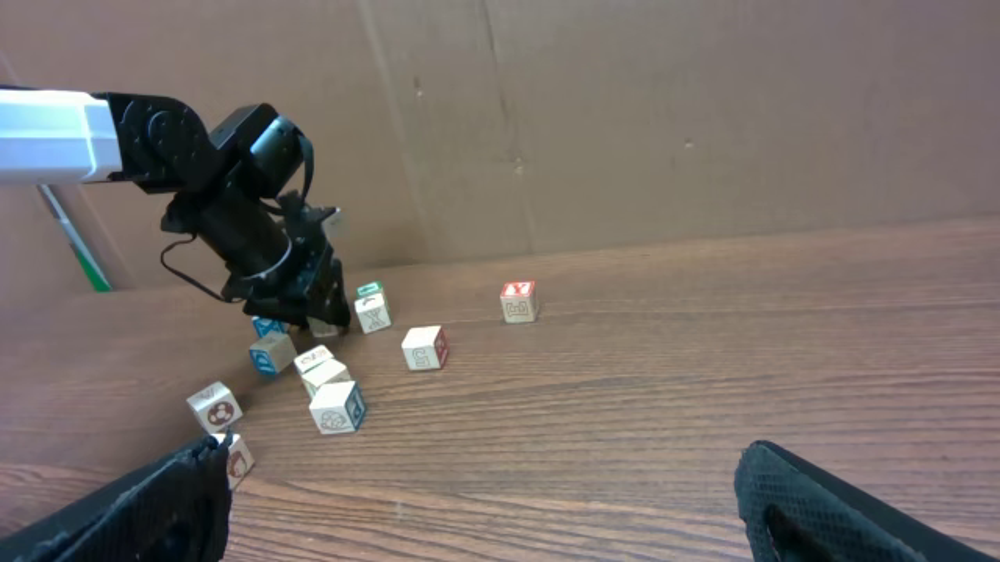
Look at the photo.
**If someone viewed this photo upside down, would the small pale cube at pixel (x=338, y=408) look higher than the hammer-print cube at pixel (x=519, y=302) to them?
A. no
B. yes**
B

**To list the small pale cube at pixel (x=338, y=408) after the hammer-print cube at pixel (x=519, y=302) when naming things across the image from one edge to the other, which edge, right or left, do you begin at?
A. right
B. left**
A

